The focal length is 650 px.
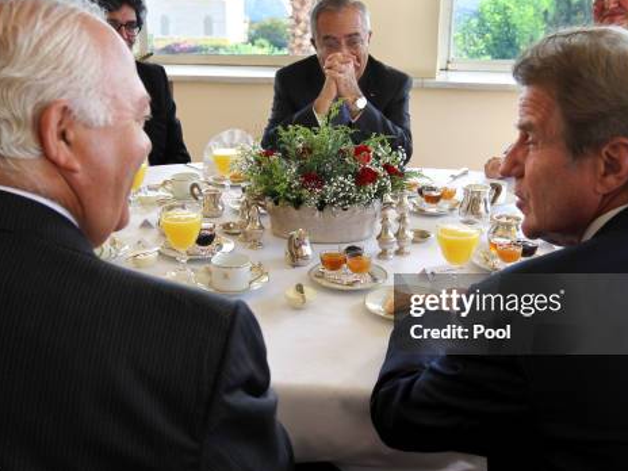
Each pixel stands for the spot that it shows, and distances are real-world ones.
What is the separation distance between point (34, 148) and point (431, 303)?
34.1 inches

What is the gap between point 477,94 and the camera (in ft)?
12.5

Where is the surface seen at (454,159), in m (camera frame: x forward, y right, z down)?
(3.97, 0.87, -0.47)

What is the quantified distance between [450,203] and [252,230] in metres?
0.75

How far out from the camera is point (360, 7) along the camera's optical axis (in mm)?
2818

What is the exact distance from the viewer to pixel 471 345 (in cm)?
101

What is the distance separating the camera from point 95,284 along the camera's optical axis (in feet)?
2.45

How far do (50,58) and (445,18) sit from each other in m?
3.54

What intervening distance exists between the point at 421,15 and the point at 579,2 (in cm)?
96

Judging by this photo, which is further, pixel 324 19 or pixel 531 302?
pixel 324 19

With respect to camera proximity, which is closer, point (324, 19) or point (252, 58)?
point (324, 19)

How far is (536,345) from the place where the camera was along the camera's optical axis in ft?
2.96

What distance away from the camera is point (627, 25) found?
2717mm

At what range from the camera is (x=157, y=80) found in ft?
10.2

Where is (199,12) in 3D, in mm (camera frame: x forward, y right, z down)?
(4246, -756, -1472)

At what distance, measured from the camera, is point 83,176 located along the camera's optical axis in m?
0.85

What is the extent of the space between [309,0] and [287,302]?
9.72ft

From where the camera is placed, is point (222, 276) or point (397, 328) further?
point (222, 276)

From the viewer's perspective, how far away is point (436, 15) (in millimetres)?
3792

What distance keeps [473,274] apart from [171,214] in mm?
805

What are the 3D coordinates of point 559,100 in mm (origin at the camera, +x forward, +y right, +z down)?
(1031, 395, -217)

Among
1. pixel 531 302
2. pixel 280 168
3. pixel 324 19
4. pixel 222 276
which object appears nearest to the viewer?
pixel 531 302

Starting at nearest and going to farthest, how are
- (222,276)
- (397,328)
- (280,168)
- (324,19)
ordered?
(397,328) → (222,276) → (280,168) → (324,19)
